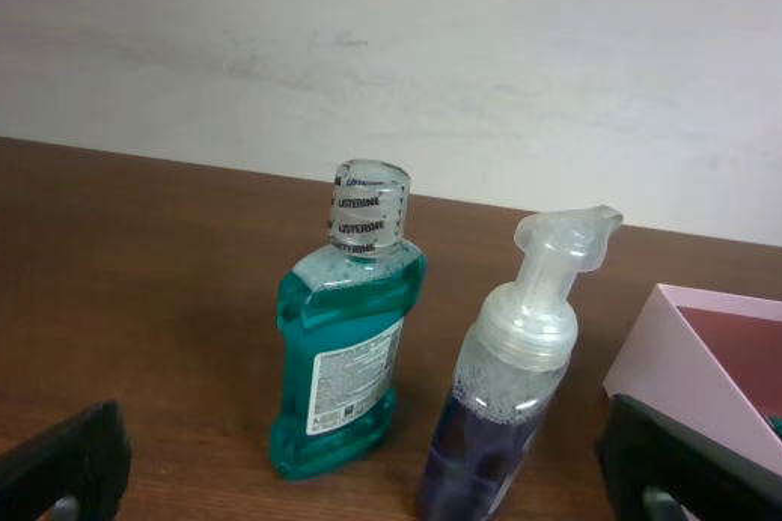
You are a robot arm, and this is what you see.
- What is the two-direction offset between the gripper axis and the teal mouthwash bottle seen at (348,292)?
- 8 mm left, 34 mm down
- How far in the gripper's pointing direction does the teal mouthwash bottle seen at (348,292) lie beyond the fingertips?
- approx. 105 mm
